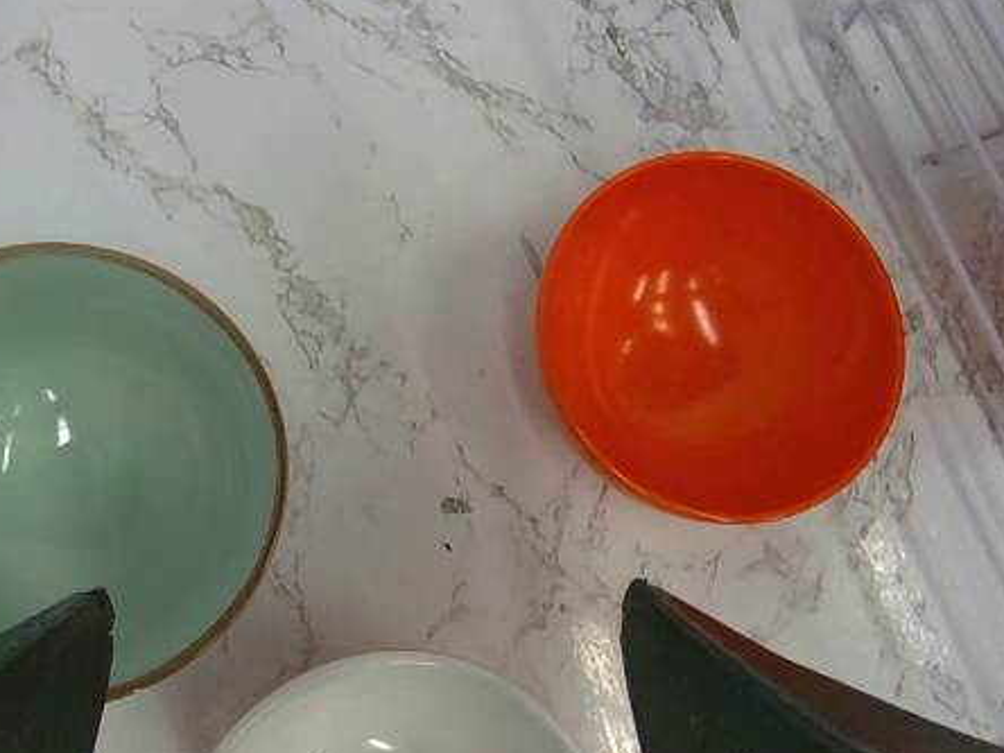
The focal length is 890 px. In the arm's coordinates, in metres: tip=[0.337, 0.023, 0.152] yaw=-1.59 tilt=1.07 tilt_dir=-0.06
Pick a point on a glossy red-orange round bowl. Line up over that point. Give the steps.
Glossy red-orange round bowl: pixel (720, 326)
Where the gripper would land: (337, 636)
Offset right in the image ≈ 0.124 m
Offset up in the image ≈ 0.099 m
Image right, in the arm's axes = (cos(yaw), sin(yaw)) = (cos(-1.59), sin(-1.59)) = (-0.019, -1.000)
Image up, in the arm's axes = (-sin(yaw), cos(yaw)) = (1.000, -0.019)
Move = offset right × image right + offset up × image up = 0.124 × (-0.019, -1.000) + 0.099 × (1.000, -0.019) = (0.097, -0.126) m
Goal = tip + move = (0.337, 0.023) + (0.097, -0.126) = (0.434, -0.103) m
Distance to move = √(0.097² + (-0.126)²) = 0.159 m
Lined up before the move (within 0.02 m)? 0.159 ≥ 0.02, so no
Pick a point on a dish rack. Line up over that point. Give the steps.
Dish rack: pixel (957, 48)
Where the gripper would land: (337, 636)
Offset right in the image ≈ 0.246 m
Offset up in the image ≈ 0.230 m
Image right, in the arm's axes = (cos(yaw), sin(yaw)) = (cos(-1.59), sin(-1.59)) = (-0.019, -1.000)
Image up, in the arm's axes = (-sin(yaw), cos(yaw)) = (1.000, -0.019)
Move = offset right × image right + offset up × image up = 0.246 × (-0.019, -1.000) + 0.230 × (1.000, -0.019) = (0.225, -0.250) m
Goal = tip + move = (0.337, 0.023) + (0.225, -0.250) = (0.562, -0.227) m
Distance to move = √(0.225² + (-0.250)²) = 0.336 m
Lined up before the move (within 0.02 m)? 0.336 ≥ 0.02, so no
